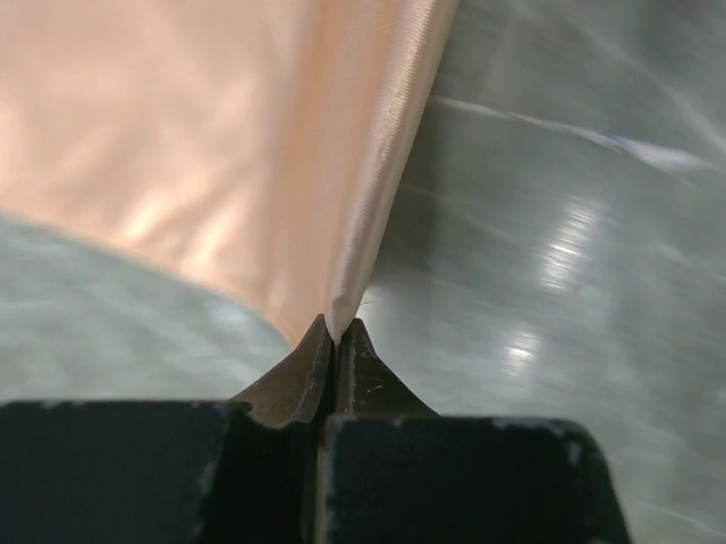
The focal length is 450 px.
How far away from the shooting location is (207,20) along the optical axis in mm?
166

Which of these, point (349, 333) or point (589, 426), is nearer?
point (349, 333)

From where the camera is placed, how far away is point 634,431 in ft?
0.600

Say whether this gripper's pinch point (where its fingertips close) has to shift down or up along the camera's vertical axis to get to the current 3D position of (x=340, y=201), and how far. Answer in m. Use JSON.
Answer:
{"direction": "up", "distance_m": 0.045}

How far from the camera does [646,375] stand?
174 mm

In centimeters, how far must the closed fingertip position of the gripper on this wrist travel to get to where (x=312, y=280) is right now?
3.5

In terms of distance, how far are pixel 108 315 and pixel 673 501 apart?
28.0 cm

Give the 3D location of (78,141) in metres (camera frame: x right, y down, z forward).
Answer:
(-0.125, -0.059, 0.194)

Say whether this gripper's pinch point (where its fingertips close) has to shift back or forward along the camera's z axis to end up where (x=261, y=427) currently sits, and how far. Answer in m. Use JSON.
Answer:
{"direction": "back", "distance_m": 0.108}

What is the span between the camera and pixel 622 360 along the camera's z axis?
0.175 m

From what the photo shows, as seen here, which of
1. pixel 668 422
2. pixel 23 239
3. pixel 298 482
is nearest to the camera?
pixel 298 482

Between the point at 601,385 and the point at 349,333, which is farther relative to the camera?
the point at 601,385

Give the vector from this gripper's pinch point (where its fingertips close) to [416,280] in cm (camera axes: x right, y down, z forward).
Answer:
(2.9, -1.5, 3.4)

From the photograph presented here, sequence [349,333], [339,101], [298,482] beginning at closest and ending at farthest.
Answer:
[298,482], [349,333], [339,101]

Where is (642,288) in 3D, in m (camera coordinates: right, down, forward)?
(0.105, 0.005, 0.164)

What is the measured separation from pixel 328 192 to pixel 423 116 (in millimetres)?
45

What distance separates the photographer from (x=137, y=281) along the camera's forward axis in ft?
0.717

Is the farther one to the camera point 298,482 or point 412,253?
point 412,253

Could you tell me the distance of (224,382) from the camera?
22.6 cm

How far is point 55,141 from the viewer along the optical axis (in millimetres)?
197

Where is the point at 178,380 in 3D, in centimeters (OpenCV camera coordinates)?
(-9.6, 5.6, 23.3)

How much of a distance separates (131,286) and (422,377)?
15.0 cm

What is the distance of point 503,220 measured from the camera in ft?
0.550

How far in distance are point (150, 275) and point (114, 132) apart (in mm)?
68

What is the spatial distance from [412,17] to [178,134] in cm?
10.2

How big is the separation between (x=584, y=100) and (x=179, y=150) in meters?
0.155

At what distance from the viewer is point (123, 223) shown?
201 mm
